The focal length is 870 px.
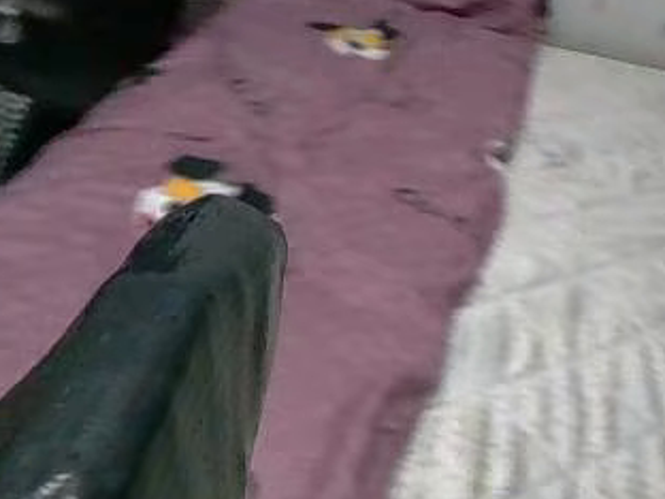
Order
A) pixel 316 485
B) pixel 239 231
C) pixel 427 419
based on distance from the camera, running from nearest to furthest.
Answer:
pixel 239 231 < pixel 316 485 < pixel 427 419

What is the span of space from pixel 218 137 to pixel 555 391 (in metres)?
0.420

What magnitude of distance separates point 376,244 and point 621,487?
282 millimetres

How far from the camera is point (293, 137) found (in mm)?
886

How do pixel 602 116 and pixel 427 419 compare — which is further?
pixel 602 116

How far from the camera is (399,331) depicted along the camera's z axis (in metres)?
0.646

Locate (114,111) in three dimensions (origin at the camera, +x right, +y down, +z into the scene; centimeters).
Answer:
(-21.5, -13.8, 90.4)

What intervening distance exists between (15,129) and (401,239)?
57.1cm

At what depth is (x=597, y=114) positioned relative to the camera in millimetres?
1095

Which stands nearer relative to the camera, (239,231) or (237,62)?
(239,231)

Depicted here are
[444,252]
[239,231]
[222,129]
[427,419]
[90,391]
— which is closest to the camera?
[90,391]

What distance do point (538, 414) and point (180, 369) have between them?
587 millimetres

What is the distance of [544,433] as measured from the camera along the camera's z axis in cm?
60.7

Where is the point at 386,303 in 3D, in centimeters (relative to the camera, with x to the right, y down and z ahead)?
(4.2, 4.1, 67.1)

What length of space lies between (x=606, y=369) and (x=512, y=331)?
8.0cm

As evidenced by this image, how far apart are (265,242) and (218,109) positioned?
0.838 metres

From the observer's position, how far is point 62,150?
33.24 inches

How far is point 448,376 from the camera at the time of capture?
0.647 metres

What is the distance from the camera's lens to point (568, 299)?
2.449 ft

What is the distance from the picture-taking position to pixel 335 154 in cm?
86.7

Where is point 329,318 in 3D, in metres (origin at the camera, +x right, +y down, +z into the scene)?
(-0.001, 0.050, 0.649)

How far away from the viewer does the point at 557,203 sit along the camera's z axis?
886mm

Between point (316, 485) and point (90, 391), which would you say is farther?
point (316, 485)
